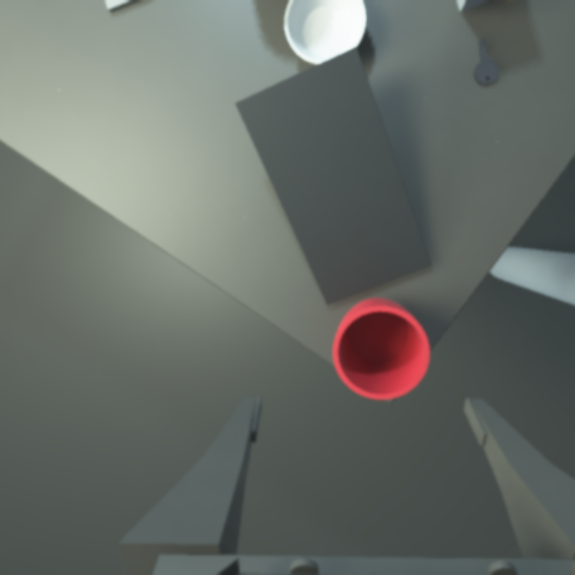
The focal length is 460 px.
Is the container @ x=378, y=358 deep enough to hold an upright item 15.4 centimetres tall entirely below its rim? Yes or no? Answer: No
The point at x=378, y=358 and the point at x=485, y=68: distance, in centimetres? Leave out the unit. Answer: 32.7
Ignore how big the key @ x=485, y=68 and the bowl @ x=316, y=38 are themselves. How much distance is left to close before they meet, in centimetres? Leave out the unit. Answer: 12.0
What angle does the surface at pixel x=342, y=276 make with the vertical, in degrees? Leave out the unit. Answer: 73
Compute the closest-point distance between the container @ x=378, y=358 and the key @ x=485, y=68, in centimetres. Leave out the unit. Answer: 24.3
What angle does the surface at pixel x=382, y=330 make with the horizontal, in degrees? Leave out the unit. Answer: 0
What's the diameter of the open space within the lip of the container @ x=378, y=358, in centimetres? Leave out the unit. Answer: 8.0
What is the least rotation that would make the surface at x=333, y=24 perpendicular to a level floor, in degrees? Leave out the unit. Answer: 90
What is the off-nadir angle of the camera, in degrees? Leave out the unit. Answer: 12
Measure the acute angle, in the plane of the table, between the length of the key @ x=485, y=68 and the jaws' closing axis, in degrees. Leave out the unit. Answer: 80
